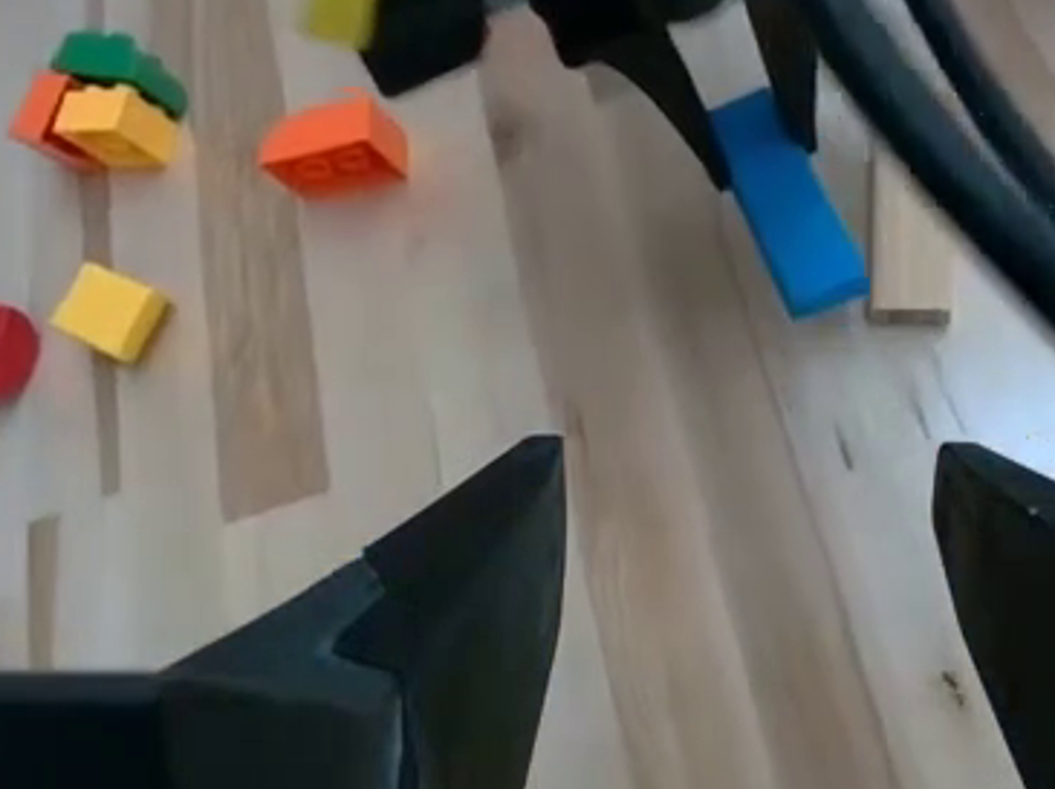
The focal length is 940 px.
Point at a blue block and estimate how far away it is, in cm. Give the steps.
Location: (784, 221)
Edge pixels: (747, 223), (822, 185)
Size in the image = sqrt((822 - 747)^2 + (223 - 185)^2) = 84 px
Real size ≈ 2.6 cm
Distance = focal length * real size / size in the image = 940 * 2.6 / 84 = 29.1 cm
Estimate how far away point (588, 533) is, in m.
0.316
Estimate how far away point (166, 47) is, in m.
0.439
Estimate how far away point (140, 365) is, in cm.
38.4
